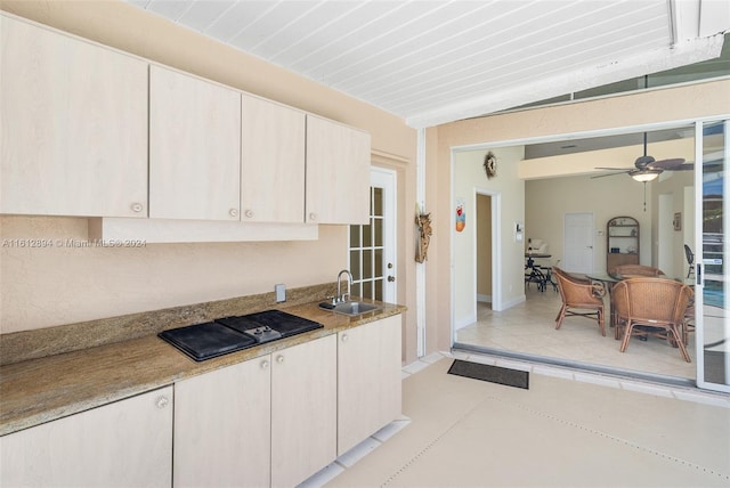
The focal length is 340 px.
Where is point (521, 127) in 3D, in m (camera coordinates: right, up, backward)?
(1.73, 1.29, -3.80)

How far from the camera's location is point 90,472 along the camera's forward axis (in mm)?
1231

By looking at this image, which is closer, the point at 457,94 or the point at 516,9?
the point at 516,9

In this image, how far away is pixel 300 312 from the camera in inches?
96.7

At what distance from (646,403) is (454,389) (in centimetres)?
159

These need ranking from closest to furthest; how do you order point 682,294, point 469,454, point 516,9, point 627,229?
point 516,9
point 469,454
point 682,294
point 627,229

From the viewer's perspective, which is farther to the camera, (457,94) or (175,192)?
(457,94)

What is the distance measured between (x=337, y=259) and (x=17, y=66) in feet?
7.21

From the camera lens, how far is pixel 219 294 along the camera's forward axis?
87.9 inches

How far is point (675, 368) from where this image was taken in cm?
357

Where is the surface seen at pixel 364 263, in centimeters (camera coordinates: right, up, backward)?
(-1, -20, -346)

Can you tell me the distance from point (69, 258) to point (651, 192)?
1071 cm

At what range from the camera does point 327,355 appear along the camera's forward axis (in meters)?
2.05

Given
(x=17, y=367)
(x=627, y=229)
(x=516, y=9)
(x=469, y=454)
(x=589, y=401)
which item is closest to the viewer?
(x=17, y=367)

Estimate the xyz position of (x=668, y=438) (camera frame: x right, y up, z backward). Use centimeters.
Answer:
(215, -137, -243)

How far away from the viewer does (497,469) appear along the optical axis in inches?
83.8

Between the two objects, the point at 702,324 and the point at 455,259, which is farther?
the point at 455,259

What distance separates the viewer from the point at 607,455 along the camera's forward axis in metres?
2.26

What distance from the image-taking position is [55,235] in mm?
1627

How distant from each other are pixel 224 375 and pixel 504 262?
5586 mm

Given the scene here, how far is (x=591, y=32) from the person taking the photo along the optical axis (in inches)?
81.7

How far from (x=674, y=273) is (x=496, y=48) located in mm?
7946

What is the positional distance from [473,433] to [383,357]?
87 cm
